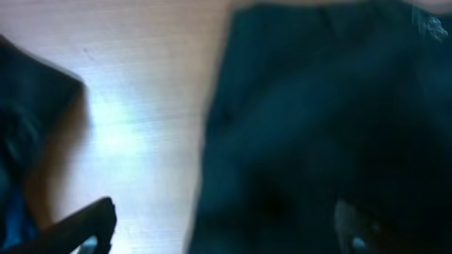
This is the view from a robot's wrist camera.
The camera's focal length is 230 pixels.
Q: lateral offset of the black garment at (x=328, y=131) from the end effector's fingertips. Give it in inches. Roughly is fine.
Right by 4in.

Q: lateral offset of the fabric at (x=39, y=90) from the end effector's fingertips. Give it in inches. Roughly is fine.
Left by 7in.

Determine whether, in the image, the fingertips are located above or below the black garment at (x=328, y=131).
Below.

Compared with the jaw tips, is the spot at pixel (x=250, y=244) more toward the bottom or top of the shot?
Bottom.

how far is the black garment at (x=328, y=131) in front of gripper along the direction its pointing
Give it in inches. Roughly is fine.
6in.

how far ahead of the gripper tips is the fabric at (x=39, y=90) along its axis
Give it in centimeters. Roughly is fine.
15cm.

